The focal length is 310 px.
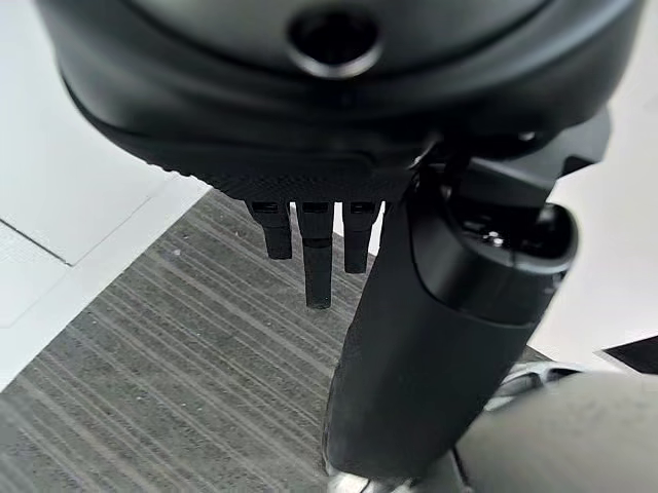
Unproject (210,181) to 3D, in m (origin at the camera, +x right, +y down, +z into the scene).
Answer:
(-0.031, -0.018, 0.072)

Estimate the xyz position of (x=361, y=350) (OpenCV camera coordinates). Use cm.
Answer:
(0.5, 2.5, 8.5)

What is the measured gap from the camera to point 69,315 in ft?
1.81

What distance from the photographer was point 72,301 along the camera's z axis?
0.54m

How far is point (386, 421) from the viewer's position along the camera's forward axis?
8.8 cm

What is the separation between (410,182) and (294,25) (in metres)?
0.04

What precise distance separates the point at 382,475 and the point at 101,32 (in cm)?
12.9

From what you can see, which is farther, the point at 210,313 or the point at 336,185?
the point at 210,313

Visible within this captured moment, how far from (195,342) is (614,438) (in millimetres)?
585

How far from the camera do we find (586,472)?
7.1cm

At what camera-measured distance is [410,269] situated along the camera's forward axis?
0.214ft

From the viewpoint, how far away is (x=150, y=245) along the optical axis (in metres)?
0.62

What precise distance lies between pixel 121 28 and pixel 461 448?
4.73 inches

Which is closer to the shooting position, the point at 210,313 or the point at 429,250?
the point at 429,250

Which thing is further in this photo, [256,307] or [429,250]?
[256,307]

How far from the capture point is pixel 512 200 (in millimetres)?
60

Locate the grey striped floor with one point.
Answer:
[155,390]

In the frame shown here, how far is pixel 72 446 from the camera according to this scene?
0.47 m
